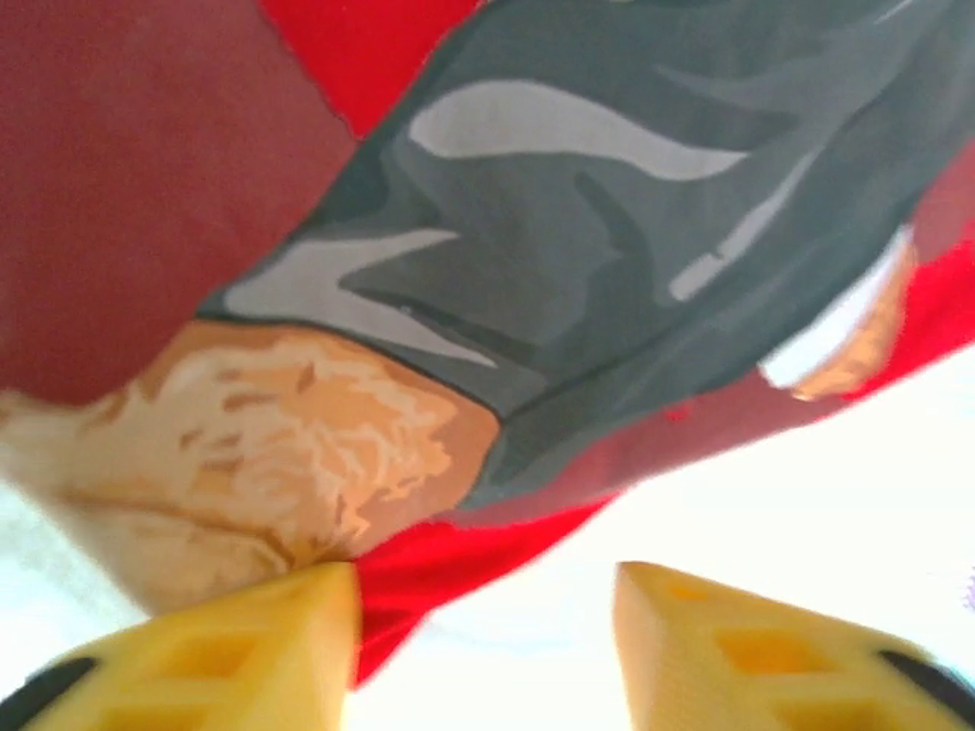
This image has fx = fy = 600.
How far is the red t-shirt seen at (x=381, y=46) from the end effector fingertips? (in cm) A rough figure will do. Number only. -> 8
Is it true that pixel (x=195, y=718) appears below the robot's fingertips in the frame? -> yes
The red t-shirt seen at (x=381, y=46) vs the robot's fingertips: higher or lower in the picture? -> higher
